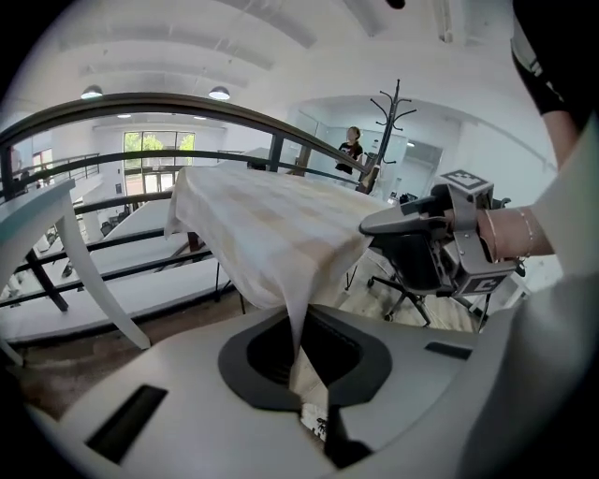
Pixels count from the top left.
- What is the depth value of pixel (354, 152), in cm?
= 190.6
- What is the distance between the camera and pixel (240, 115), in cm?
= 47.1
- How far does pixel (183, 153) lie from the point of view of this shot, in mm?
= 433
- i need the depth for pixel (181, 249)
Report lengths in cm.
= 169.0
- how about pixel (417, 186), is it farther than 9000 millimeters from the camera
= No.
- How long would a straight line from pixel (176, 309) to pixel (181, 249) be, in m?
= 1.545
